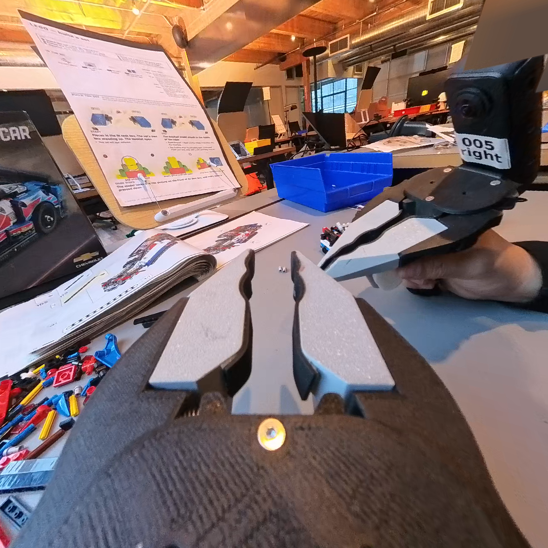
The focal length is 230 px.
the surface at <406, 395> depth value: 6.1cm
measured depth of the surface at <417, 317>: 23.4cm
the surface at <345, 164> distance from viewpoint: 70.6cm
